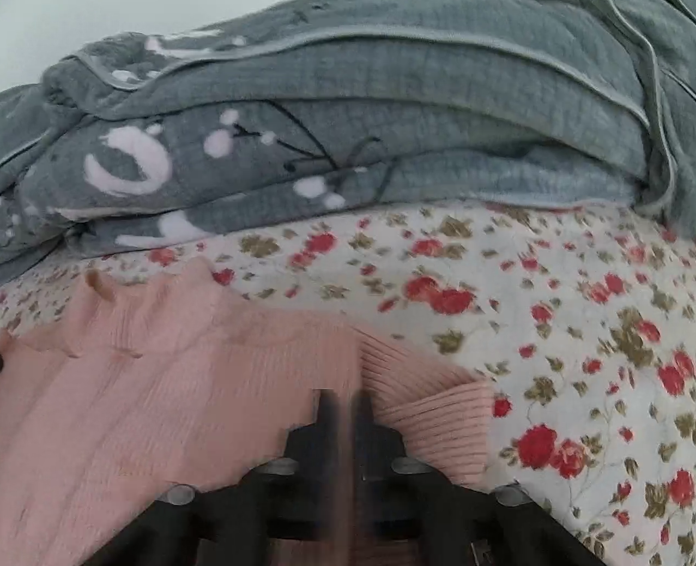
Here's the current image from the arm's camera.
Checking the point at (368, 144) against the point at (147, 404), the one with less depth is the point at (147, 404).
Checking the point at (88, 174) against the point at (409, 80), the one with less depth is the point at (409, 80).
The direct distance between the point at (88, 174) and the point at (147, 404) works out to 9.5in.
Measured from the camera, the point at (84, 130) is 9.3in away.
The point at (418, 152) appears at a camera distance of 9.1in.
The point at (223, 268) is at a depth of 9.1in.
